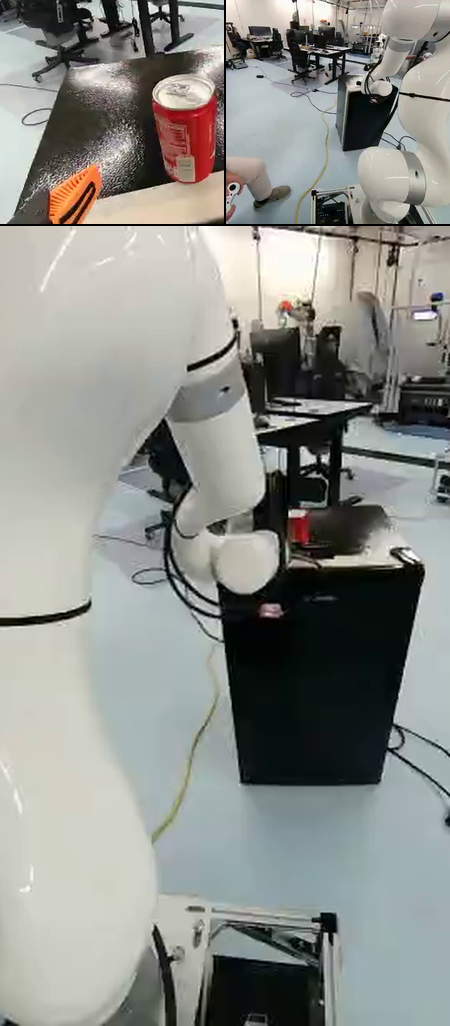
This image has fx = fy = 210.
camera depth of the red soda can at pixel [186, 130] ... 0.17 m
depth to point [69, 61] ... 2.65 m
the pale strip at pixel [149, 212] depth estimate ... 0.21 m
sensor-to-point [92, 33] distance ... 3.37 m
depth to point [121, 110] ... 0.36 m
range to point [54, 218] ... 0.13 m
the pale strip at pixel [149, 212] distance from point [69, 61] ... 2.57 m
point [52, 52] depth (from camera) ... 2.99 m
